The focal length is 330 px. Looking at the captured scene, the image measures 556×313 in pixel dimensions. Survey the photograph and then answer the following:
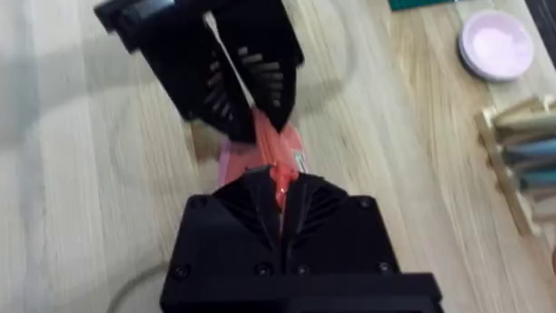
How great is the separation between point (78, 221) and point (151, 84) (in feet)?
0.476

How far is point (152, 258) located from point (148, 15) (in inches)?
8.36

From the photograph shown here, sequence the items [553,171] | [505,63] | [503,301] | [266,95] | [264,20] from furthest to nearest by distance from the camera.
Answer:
1. [505,63]
2. [503,301]
3. [553,171]
4. [266,95]
5. [264,20]

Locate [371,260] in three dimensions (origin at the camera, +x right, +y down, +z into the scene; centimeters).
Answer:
(3.4, 3.8, 12.1)

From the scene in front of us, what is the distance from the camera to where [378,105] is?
0.346 meters

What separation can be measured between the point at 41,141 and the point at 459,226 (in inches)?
16.04

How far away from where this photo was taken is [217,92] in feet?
0.707

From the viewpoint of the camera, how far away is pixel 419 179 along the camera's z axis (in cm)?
33.1

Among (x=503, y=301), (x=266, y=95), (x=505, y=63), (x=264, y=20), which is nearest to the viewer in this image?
(x=264, y=20)

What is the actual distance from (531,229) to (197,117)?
1.049 feet

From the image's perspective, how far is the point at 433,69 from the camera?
0.360m

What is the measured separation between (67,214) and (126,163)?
66 millimetres

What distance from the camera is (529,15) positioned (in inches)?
15.18

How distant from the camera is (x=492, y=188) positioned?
33.5 cm

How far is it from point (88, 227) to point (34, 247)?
0.153 ft

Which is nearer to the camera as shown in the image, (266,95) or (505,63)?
(266,95)

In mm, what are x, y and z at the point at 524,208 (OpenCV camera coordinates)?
(235, 50, 315)

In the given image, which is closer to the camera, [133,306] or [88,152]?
[133,306]

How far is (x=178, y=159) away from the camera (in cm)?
31.8

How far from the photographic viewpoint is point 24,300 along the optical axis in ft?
0.924

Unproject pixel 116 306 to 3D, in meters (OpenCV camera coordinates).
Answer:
(-0.138, 0.128, 0.286)

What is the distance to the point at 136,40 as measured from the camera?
6.83 inches

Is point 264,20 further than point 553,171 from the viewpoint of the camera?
No
